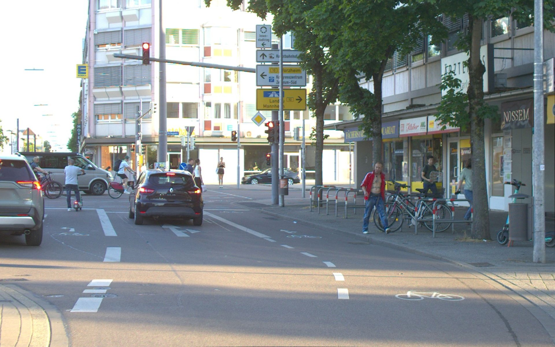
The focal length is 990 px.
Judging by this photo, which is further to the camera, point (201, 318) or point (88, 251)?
point (88, 251)

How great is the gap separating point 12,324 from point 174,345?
1643 millimetres

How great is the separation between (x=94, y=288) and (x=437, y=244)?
969cm

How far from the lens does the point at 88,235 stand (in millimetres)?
20827

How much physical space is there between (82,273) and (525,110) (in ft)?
46.7

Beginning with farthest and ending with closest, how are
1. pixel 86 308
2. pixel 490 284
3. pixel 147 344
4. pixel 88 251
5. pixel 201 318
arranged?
pixel 88 251
pixel 490 284
pixel 86 308
pixel 201 318
pixel 147 344

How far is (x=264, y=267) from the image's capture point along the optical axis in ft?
48.1

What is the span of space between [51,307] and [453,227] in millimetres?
14940

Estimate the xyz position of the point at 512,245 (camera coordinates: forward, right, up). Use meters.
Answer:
(18.61, 4.45, -1.41)

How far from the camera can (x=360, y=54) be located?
2206cm

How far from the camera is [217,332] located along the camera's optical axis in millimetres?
8609

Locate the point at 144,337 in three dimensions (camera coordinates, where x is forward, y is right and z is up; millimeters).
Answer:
(8323, -1105, -1395)

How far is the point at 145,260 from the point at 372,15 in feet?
19.8

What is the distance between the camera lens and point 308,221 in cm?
2753

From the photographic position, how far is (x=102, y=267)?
14495 mm

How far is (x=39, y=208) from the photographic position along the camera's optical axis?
56.3 feet

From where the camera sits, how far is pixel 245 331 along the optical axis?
8.64 metres

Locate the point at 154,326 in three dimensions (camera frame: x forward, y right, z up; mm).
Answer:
(8909, -1090, -1394)

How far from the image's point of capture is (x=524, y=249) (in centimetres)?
1827

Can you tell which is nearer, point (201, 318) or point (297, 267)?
point (201, 318)

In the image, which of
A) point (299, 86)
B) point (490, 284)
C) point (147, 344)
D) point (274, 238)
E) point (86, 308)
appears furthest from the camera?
point (299, 86)

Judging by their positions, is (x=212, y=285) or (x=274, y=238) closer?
(x=212, y=285)

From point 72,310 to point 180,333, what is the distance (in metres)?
1.70
